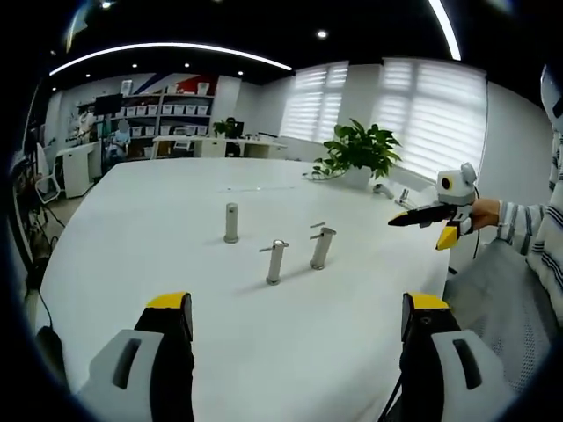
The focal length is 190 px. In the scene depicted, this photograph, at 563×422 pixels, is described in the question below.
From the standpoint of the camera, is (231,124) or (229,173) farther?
(231,124)

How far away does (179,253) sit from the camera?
24.1cm

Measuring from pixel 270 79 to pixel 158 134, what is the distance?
3462 millimetres

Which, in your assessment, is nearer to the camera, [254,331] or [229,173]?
[254,331]

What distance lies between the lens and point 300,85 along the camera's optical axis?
11.729 feet

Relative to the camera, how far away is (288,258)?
11.59 inches

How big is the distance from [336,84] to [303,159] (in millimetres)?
1693

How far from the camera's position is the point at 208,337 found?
142 mm

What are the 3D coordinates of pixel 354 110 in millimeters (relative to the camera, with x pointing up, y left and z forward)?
(1724, -992, 2611)

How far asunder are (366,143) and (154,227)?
91.5cm

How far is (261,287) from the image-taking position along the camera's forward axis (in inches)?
8.95

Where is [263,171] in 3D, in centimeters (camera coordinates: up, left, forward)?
(20.0, 14.4, 83.8)

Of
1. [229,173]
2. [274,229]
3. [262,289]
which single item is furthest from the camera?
[229,173]

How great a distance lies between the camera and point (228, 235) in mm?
297

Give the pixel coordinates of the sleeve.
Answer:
[519,242]

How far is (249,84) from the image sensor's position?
14.980ft

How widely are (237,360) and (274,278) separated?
0.121 m

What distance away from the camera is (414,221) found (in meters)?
0.317
